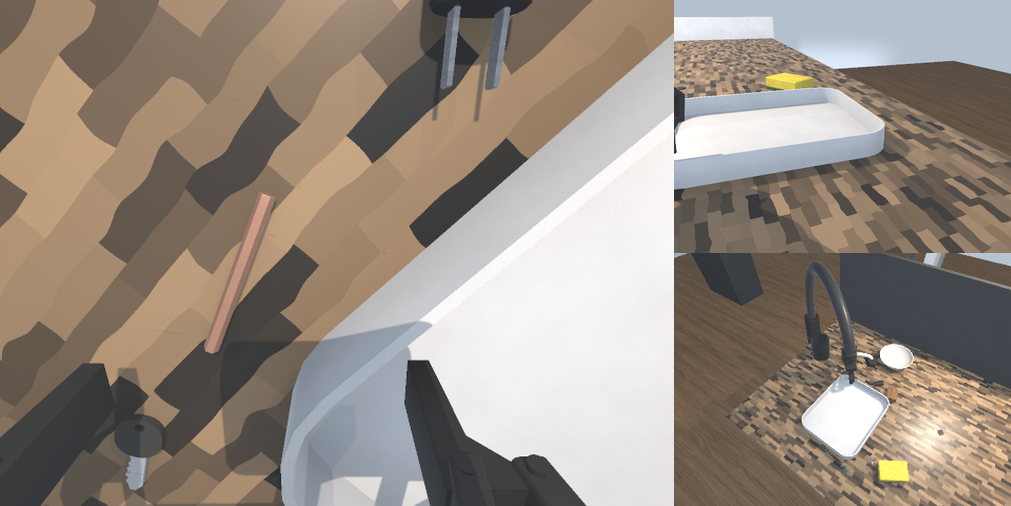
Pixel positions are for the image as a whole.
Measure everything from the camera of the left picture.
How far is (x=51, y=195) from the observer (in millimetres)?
120

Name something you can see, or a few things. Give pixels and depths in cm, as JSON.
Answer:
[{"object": "key", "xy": [139, 444], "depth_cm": 14.8}]

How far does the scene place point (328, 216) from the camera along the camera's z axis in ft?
0.402

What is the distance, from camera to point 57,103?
11.1cm

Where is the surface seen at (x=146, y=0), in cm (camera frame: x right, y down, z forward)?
(-5.3, -7.0, 10.3)

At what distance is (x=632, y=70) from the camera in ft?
0.354

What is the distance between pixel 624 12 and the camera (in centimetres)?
10.4

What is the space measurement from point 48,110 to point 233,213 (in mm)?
62

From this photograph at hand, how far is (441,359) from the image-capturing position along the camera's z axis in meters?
0.137

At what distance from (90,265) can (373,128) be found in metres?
0.106

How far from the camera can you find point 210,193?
120 millimetres

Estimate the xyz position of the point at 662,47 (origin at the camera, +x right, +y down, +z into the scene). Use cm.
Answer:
(9.2, -5.8, 10.4)

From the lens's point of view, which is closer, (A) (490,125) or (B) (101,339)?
(A) (490,125)

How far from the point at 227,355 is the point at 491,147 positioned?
11.8 centimetres

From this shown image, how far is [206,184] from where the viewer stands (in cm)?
11.9

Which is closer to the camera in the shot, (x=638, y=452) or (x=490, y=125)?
(x=490, y=125)
